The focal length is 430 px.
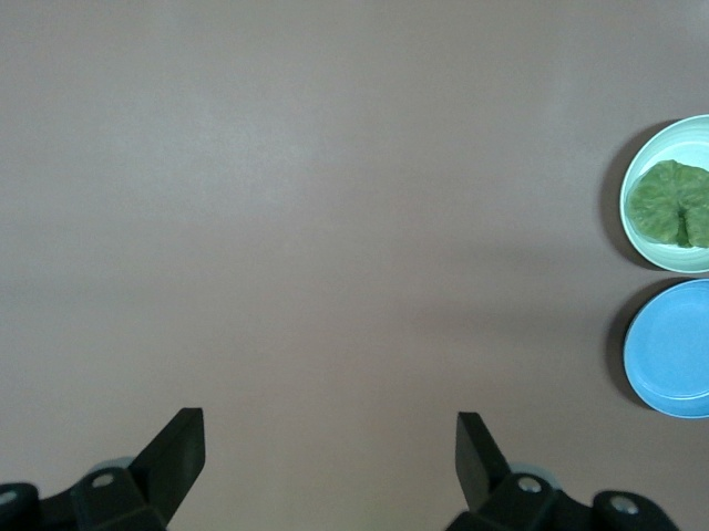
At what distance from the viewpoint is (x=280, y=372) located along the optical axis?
0.63m

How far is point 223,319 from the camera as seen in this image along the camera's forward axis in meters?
0.62

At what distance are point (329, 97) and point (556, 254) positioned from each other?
37.2 cm

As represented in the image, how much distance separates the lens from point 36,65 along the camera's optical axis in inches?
22.27

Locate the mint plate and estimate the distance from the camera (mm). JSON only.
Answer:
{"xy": [638, 237], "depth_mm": 570}

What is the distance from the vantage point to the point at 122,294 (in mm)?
615

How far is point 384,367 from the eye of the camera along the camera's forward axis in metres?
0.62

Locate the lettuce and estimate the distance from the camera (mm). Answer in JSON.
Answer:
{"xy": [669, 204], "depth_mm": 562}

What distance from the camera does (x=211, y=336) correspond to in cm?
62.1

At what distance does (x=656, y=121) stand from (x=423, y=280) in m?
0.36

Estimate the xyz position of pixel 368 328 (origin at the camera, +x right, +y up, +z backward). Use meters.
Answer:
(0.015, -0.082, -0.611)

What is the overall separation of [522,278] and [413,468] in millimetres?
326

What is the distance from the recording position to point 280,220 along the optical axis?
59.0 cm

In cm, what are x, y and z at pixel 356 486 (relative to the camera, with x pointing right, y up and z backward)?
(-0.3, -33.1, -65.3)

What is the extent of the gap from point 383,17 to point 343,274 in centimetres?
33.8

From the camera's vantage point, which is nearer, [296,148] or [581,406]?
[296,148]

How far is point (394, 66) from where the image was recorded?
0.55 m

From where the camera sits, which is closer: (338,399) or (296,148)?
(296,148)

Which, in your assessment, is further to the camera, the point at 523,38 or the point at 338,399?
the point at 338,399
